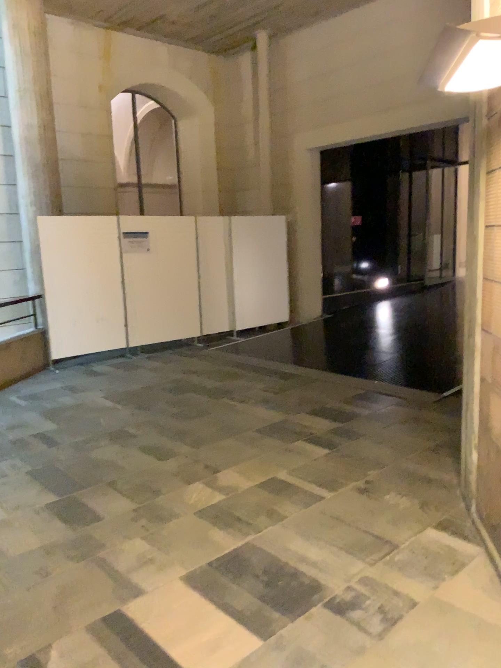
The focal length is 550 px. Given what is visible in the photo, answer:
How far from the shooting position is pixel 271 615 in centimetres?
231

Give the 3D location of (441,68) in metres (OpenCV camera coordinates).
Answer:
(0.63, -0.88, 1.84)

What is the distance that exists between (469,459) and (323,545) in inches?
35.9

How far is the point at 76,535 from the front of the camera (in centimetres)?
302

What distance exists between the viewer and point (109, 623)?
7.57 feet

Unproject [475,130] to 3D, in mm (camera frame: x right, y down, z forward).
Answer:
(1195, -1078, 2959)

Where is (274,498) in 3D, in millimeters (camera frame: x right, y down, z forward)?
(136, 1009, 3354)

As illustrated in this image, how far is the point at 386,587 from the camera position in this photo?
2480 mm

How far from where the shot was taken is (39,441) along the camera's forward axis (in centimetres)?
442

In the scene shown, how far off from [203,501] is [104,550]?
2.27 feet

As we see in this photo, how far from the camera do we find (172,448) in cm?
419

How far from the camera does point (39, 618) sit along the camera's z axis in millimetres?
2350

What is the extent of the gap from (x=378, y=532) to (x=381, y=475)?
71 cm

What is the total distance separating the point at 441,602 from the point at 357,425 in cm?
222

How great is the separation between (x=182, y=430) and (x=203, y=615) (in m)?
2.31

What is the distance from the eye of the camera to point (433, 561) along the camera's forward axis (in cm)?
266

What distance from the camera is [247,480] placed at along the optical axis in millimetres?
3621
